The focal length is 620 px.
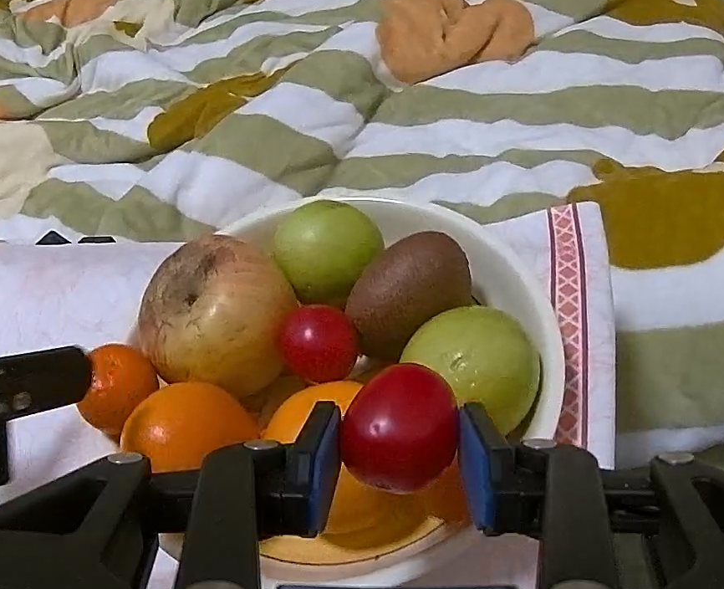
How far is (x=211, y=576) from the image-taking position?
0.064 meters

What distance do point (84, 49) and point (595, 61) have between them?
2.613 ft

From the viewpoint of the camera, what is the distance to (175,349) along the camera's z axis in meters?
0.247

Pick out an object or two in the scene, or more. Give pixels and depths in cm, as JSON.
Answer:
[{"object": "white bowl", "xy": [542, 332], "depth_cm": 25.0}, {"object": "striped quilt", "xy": [303, 89], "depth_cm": 71.0}, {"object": "red tomato", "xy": [400, 437], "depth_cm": 13.4}]

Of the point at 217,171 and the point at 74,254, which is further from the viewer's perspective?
the point at 217,171

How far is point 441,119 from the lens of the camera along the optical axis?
72.2 centimetres

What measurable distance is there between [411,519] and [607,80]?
25.16 inches

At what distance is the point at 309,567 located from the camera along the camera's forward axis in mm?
222

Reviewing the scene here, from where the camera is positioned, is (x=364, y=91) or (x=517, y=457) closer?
(x=517, y=457)

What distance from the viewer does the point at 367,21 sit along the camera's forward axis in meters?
0.775

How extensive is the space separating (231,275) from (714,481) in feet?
0.673

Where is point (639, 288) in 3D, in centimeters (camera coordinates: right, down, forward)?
(19.8, -0.3, 41.7)

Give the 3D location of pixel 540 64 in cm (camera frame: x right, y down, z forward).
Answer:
(22.6, -29.3, 74.0)

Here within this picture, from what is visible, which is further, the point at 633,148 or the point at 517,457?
the point at 633,148

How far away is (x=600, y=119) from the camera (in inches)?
25.69

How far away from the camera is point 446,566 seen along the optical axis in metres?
0.227

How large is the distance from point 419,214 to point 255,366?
11.4 cm

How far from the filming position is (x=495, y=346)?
9.01 inches
